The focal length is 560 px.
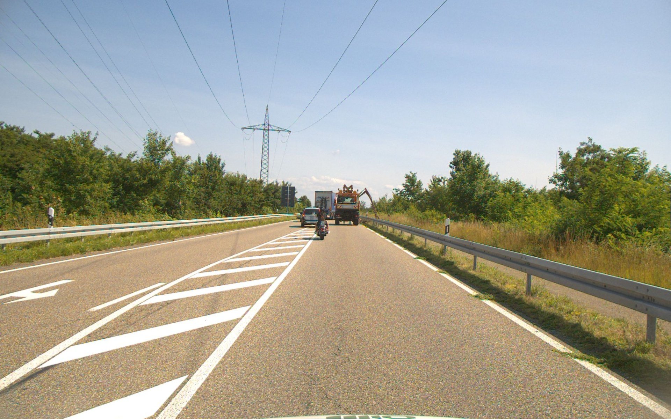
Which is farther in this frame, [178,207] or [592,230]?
[178,207]

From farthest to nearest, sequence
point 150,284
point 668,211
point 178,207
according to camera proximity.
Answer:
1. point 178,207
2. point 668,211
3. point 150,284

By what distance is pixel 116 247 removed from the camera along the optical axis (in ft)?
63.1

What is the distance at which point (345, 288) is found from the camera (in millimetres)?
11024

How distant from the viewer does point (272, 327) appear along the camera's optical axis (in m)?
7.20

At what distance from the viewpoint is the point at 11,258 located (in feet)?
45.0

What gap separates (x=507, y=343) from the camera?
655 centimetres

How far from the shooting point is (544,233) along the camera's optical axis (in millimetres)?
19321

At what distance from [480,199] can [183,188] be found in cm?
2547

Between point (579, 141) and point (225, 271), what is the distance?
92.1 feet

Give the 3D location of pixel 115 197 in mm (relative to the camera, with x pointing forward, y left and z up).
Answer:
(36024, 14415, 552)

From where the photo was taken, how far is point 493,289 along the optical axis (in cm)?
1079

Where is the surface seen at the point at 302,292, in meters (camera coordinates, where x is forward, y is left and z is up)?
(10.23, 0.69, -1.49)

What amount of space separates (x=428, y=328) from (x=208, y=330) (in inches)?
111

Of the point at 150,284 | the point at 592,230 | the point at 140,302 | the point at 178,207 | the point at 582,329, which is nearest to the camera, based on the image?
the point at 582,329

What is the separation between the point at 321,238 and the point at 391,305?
1805cm

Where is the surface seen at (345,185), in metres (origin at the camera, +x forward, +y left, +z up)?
(56.42, -0.49, 1.95)

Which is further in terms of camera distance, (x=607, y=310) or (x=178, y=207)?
(x=178, y=207)

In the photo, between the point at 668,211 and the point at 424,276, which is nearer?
the point at 424,276

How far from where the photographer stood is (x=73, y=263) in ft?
47.3

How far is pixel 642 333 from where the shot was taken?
6593mm

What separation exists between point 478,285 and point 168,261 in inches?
332

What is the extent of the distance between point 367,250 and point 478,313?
12.3 m
